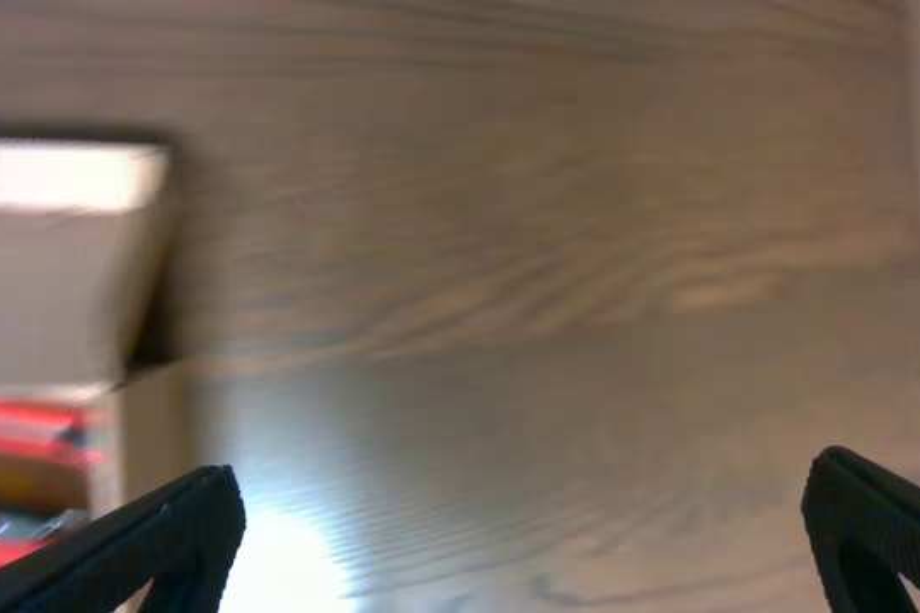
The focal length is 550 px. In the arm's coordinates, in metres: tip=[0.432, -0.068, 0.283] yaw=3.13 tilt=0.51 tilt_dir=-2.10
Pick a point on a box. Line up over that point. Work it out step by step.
Box: at (72, 189)
Going straight down, the gripper lands at: (393, 358)
Error right in the image ≈ -0.190 m
Error up in the image ≈ 0.104 m
Image right, in the arm's axes = (cos(yaw), sin(yaw)) = (cos(3.13), sin(3.13)) = (-1.000, 0.012)
Image up, in the arm's axes = (-sin(yaw), cos(yaw)) = (-0.012, -1.000)
Move = error right × image right + error up × image up = -0.190 × (-1.000, 0.012) + 0.104 × (-0.012, -1.000) = (0.189, -0.106) m
New position = tip + move = (0.432, -0.068) + (0.189, -0.106) = (0.621, -0.174) m
Length of the move = √(0.189² + (-0.106)²) = 0.217 m
Lined up to begin with (within 0.02 m)? 0.217 ≥ 0.02, so no
